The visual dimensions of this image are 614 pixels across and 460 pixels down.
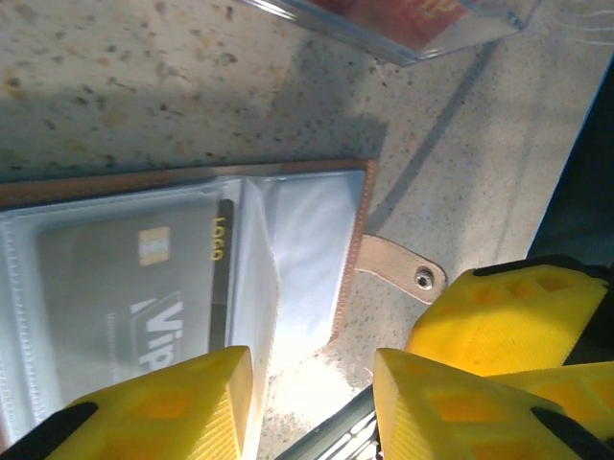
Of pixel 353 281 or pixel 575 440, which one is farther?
pixel 353 281

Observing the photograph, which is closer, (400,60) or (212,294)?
(212,294)

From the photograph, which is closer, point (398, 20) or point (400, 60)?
point (398, 20)

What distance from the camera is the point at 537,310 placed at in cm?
11.7

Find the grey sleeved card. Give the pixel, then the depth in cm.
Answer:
[125, 287], 10.2 cm

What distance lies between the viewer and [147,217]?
3.91 inches

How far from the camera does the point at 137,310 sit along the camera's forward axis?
10.8 cm

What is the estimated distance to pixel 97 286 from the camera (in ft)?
0.316

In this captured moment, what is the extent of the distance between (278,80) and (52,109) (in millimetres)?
67

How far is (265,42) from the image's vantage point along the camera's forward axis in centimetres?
11.6

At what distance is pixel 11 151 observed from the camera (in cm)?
8.2

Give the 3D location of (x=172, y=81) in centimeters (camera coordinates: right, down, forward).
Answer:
(-3.7, -4.0, 10.1)

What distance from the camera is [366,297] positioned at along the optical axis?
9.30 inches

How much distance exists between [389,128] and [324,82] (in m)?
0.054

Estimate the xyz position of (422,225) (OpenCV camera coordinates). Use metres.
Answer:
(0.078, -0.003, 0.253)

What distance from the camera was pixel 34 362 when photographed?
0.092m

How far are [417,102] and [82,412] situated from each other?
186mm

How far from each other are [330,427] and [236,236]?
213 millimetres
